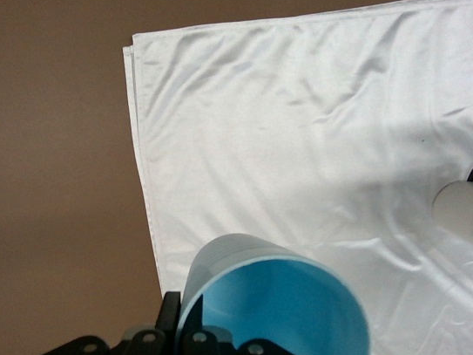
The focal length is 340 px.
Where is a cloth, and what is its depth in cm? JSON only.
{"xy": [310, 134], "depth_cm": 51.9}
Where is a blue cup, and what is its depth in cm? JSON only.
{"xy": [262, 290], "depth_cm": 22.2}
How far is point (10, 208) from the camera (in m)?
0.539
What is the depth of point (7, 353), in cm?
58.2
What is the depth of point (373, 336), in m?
0.580
